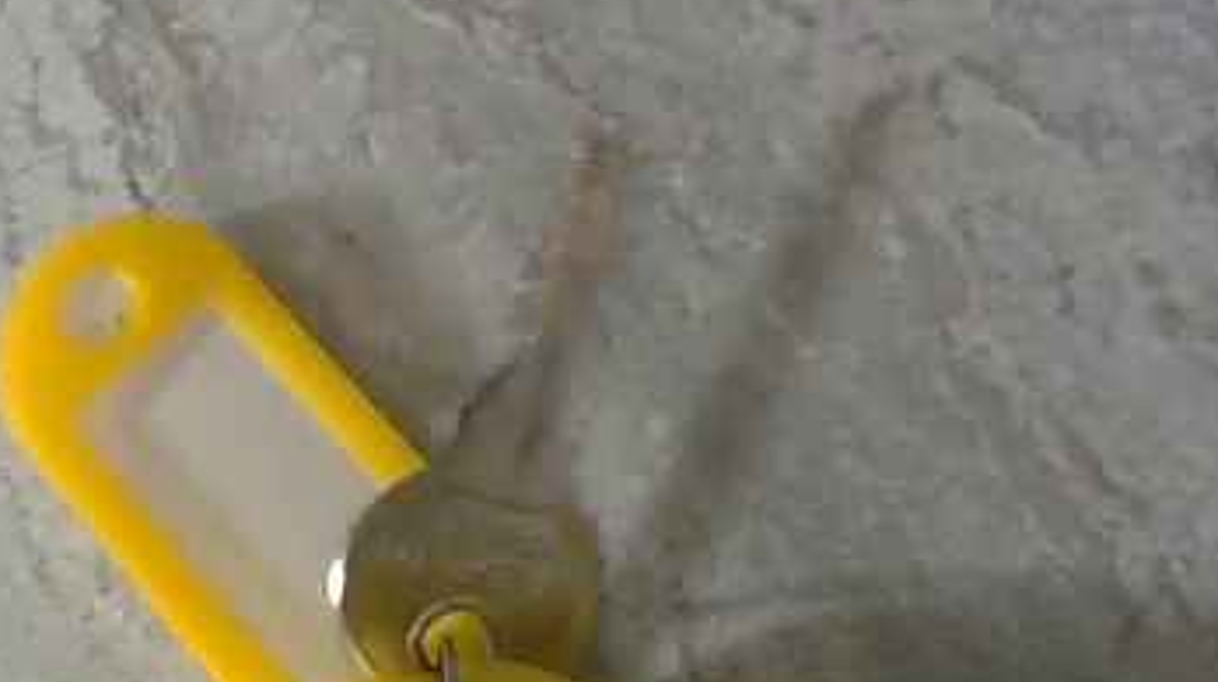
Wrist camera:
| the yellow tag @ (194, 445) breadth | 22 mm |
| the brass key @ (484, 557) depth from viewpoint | 98 mm |
